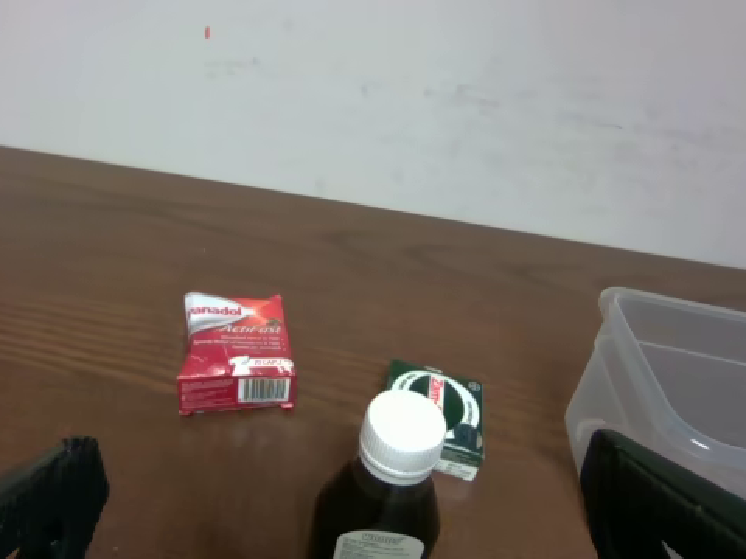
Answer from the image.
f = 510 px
farther of the green Zam-Buk box at 454,393 and the bottle at 378,505 = green Zam-Buk box
Euclidean the green Zam-Buk box at 454,393–the bottle at 378,505 (cm) = 14.5
the white cap at 401,437 width across (cm) = 2.8
